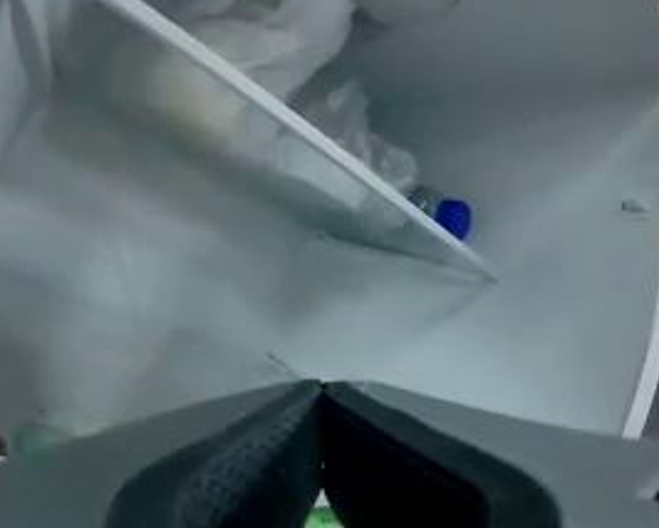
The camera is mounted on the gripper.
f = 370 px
Q1. Work out whether the surface at 657,343 or the surface at 476,174 is the more distant one.
A1. The surface at 476,174

Q2. Is the white bag at 261,1 further away from the camera than the surface at 407,241?
A2. Nope

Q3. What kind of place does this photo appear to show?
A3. It appears to show the inside of a white fridge, with a clear shelf that has a white edge.

Q4. Please tell me the depth of the surface at 152,380 as seen from the camera. (Unit: cm) Round it. Don't use digits.
A4. Forty-three centimetres

Q5. How far is it from the surface at 657,343 over to the white bag at 261,1? (Unit: cm) Round it. Don't use digits.
A5. Forty centimetres

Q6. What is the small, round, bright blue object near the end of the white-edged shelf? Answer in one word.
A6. Cap

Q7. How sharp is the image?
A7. Soft and somewhat blurry

